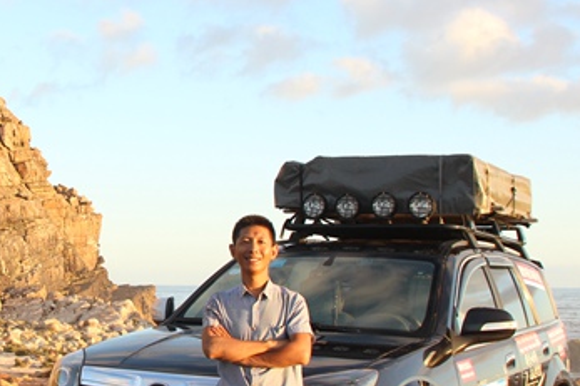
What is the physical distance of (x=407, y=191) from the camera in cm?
705

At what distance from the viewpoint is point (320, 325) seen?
20.5ft

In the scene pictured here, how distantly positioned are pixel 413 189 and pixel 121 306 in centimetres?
3305

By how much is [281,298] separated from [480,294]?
8.54 feet

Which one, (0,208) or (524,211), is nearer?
(524,211)

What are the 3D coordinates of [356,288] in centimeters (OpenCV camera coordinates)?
(40, 58, 656)

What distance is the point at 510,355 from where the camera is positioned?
22.9 ft

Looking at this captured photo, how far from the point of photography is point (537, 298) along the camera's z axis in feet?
27.2

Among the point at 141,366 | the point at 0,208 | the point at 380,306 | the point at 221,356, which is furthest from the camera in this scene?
the point at 0,208

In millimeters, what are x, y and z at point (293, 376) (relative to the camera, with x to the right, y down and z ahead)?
(10, 793, 4598)

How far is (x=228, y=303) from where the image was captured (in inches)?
184

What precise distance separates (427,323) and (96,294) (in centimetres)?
4478

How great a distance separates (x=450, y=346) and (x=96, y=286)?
1825 inches

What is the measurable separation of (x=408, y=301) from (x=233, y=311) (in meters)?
1.95

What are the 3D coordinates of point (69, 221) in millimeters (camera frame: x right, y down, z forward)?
(-11308, 1478, 53205)

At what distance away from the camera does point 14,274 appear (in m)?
46.0

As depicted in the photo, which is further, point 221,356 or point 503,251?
point 503,251

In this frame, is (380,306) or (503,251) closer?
(380,306)

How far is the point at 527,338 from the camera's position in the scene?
7.49 m

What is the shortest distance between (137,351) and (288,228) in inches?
83.3

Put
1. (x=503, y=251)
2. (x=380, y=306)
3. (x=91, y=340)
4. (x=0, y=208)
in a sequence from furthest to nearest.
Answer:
(x=0, y=208)
(x=91, y=340)
(x=503, y=251)
(x=380, y=306)

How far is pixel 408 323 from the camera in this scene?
6.20 meters

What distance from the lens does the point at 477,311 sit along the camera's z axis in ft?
20.0
